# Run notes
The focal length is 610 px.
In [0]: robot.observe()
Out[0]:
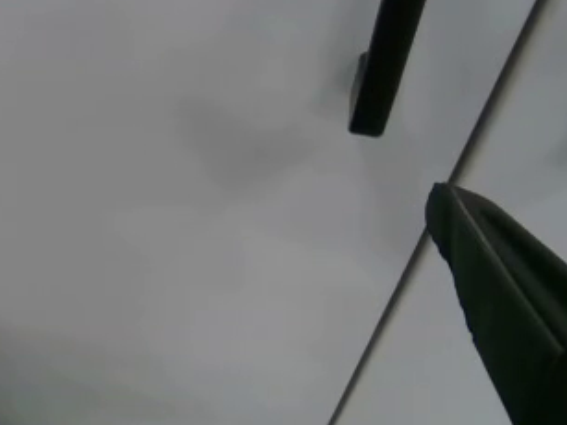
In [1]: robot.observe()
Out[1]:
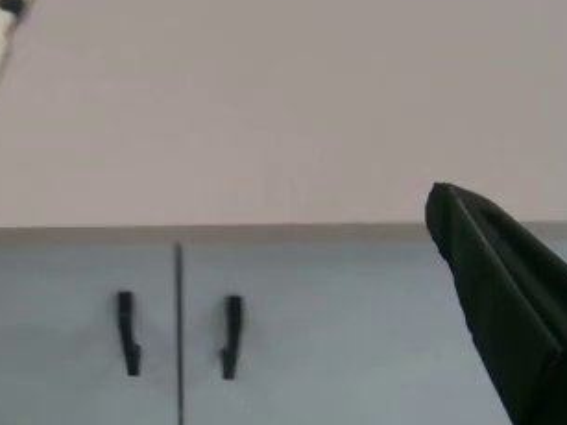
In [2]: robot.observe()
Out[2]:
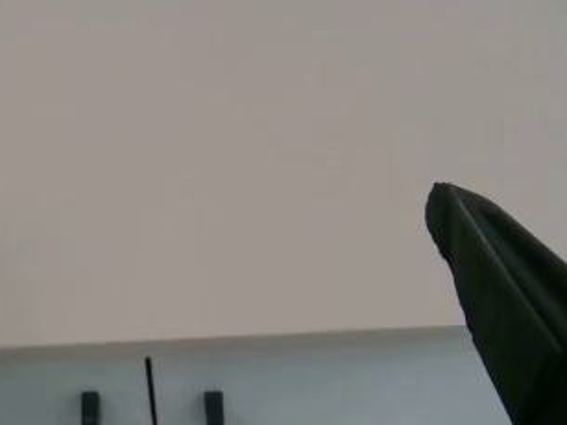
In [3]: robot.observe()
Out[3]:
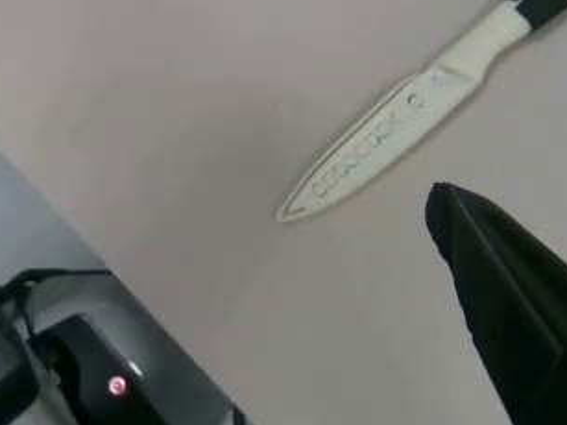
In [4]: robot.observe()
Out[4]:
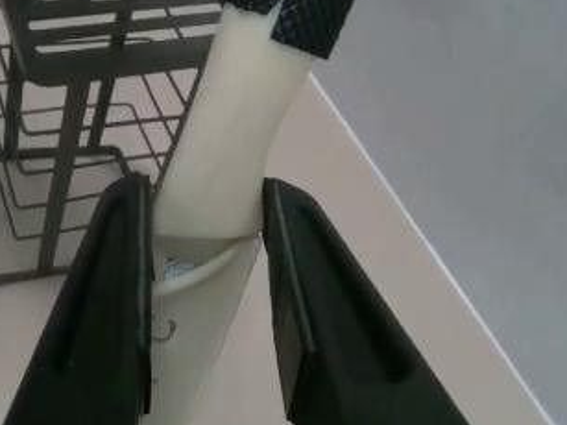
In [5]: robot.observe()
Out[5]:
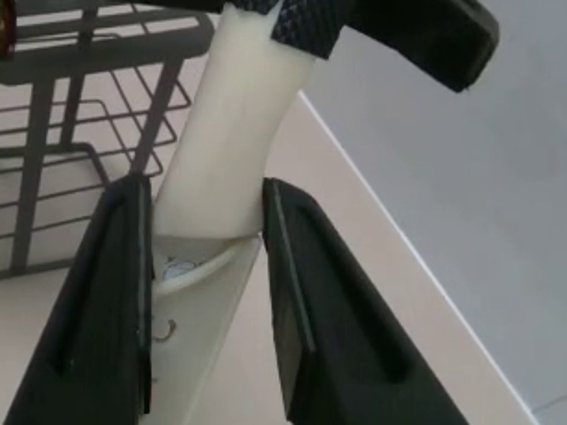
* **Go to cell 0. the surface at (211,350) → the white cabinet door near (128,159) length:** 6.4 inches
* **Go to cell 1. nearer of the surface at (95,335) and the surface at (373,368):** the surface at (95,335)
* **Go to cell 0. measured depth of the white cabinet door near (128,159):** 10.4 inches
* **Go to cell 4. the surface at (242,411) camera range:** 18.1 inches
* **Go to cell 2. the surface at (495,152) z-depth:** 17.4 inches
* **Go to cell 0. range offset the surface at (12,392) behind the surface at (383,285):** 7.6 inches
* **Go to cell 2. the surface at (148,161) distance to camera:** 15.5 inches
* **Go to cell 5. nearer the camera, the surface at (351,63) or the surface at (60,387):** the surface at (60,387)
